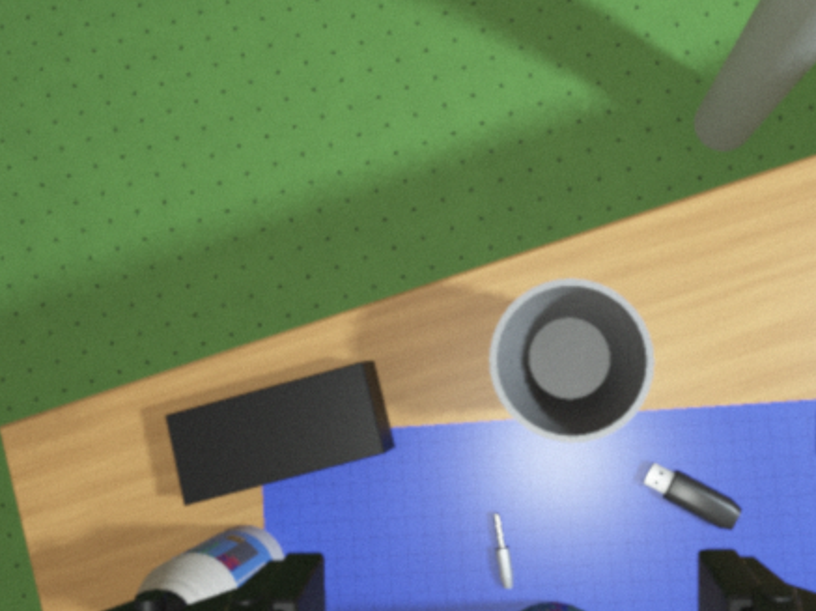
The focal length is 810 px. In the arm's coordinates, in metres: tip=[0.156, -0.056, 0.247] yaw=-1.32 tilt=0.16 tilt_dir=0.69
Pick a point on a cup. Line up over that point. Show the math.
Cup: pixel (572, 361)
Spot straight below the gripper: (544, 428)
Offset right in the image ≈ 0.015 m
Offset up in the image ≈ 0.035 m
Image right, in the arm's axes = (cos(yaw), sin(yaw)) = (cos(-1.32), sin(-1.32)) = (0.248, -0.969)
Image up, in the arm's axes = (-sin(yaw), cos(yaw)) = (0.969, 0.248)
Move = offset right · image right + offset up · image up = 0.015 · (0.248, -0.969) + 0.035 · (0.969, 0.248) = (0.038, -0.006) m
Target = tip + move = (0.156, -0.056) + (0.038, -0.006) = (0.194, -0.062) m
Length of the move = √(0.038² + (-0.006)²) = 0.038 m
Lined up before the move (within 0.02 m)? 0.038 ≥ 0.02, so no
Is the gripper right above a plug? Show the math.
Plug: pixel (503, 555)
Spot straight below the gripper: (544, 428)
Offset right in the image ≈ -0.023 m
Offset up in the image ≈ -0.064 m
Image right, in the arm's axes = (cos(yaw), sin(yaw)) = (cos(-1.32), sin(-1.32)) = (0.248, -0.969)
Image up, in the arm's axes = (-sin(yaw), cos(yaw)) = (0.969, 0.248)
Move = offset right · image right + offset up · image up = -0.023 · (0.248, -0.969) + (-0.064) · (0.969, 0.248) = (-0.068, 0.006) m
Target = tip + move = (0.156, -0.056) + (-0.068, 0.006) = (0.088, -0.050) m
Length of the move = √((-0.068)² + 0.006²) = 0.068 m
Lined up (within 0.02 m)? 0.068 ≥ 0.02, so no
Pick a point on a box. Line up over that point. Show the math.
Box: pixel (281, 432)
Spot straight below the gripper: (544, 428)
Offset right in the image ≈ -0.135 m
Offset up in the image ≈ 0.002 m
Image right, in the arm's axes = (cos(yaw), sin(yaw)) = (cos(-1.32), sin(-1.32)) = (0.248, -0.969)
Image up, in the arm's axes = (-sin(yaw), cos(yaw)) = (0.969, 0.248)
Move = offset right · image right + offset up · image up = -0.135 · (0.248, -0.969) + 0.002 · (0.969, 0.248) = (-0.032, 0.131) m
Target = tip + move = (0.156, -0.056) + (-0.032, 0.131) = (0.124, 0.075) m
Length of the move = √((-0.032)² + 0.131²) = 0.135 m
Lined up before the move (within 0.02 m)? 0.135 ≥ 0.02, so no
